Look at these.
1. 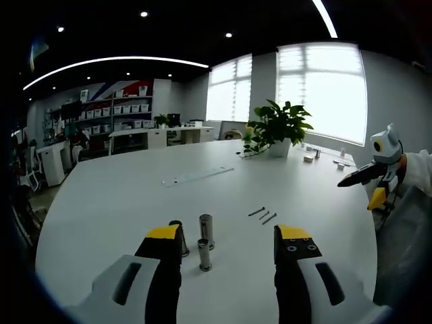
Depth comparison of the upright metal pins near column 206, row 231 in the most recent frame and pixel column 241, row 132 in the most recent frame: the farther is pixel column 241, row 132 in the most recent frame.
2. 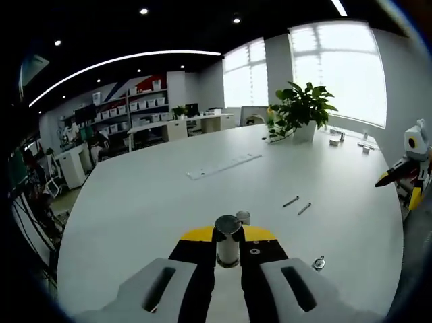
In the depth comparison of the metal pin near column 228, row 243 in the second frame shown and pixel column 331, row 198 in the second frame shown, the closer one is the metal pin near column 228, row 243 in the second frame shown.
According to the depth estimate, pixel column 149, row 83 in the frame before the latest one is 14ft from the camera.
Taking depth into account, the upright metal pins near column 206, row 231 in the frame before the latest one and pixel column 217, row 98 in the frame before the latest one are 14ft apart.
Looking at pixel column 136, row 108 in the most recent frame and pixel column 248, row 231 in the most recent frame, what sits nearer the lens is pixel column 248, row 231 in the most recent frame.
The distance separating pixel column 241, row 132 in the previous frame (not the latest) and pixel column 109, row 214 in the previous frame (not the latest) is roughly 7ft.
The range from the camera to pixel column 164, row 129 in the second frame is 10ft.
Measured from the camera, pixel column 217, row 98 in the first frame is 13ft away.
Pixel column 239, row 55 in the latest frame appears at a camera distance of 10ft.
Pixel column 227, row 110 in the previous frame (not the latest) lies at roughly 12ft from the camera.
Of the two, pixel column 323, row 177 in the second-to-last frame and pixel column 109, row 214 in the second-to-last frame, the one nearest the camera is pixel column 109, row 214 in the second-to-last frame.
